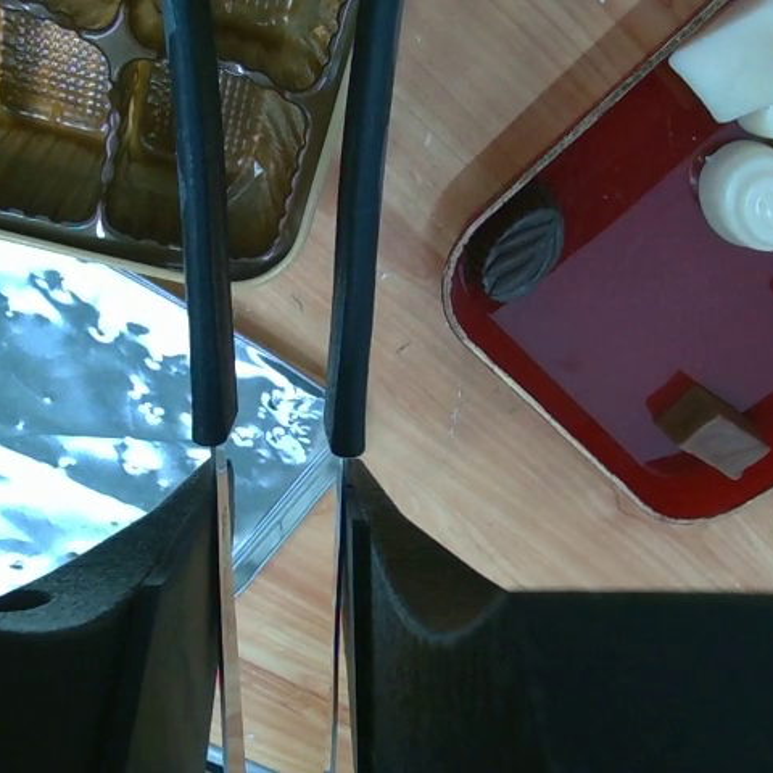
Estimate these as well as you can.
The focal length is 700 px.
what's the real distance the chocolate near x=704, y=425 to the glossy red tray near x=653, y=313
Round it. 2 in
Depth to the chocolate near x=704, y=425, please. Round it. 10 in
